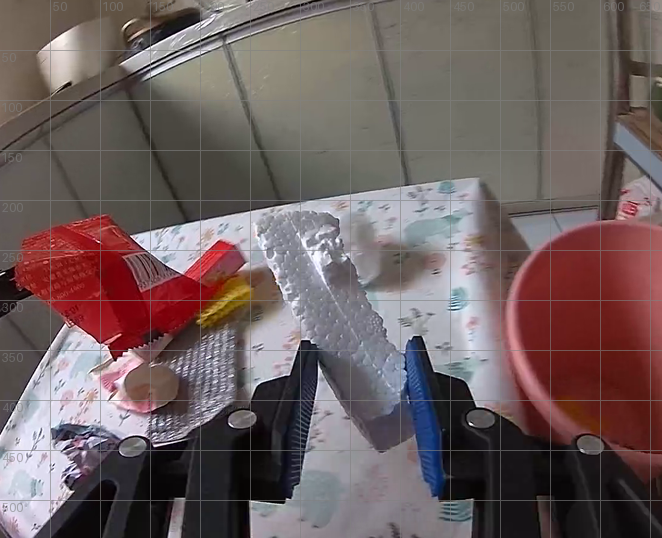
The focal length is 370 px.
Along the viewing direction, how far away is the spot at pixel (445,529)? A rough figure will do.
That's 150 millimetres.

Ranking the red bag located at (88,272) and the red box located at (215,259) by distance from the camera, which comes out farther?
The red box, by depth.

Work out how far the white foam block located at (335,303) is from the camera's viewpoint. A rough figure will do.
Looks like 134 millimetres.

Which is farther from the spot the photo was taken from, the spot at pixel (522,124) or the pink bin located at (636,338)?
The spot at pixel (522,124) is the farther one.

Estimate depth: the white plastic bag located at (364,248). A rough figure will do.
I'd say 298 millimetres.

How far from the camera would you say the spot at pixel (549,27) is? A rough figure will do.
The depth is 644 millimetres.

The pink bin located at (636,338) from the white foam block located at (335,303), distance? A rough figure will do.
Approximately 357 millimetres.

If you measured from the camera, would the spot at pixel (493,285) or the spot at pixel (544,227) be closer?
It's the spot at pixel (493,285).

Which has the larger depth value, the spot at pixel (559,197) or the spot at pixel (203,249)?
The spot at pixel (559,197) is deeper.

